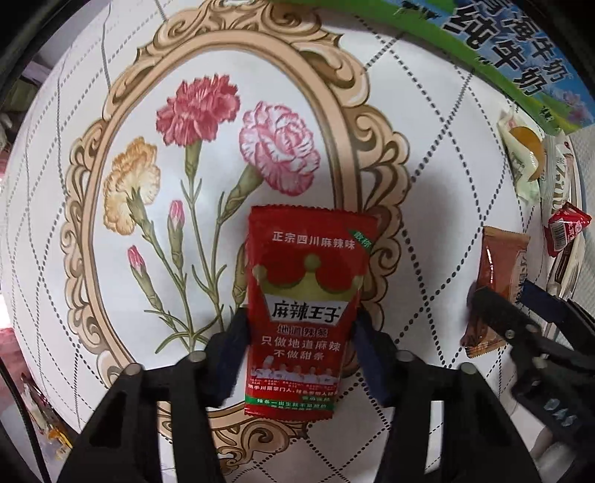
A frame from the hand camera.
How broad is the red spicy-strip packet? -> 2.0in
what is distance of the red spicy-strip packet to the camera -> 4.1in
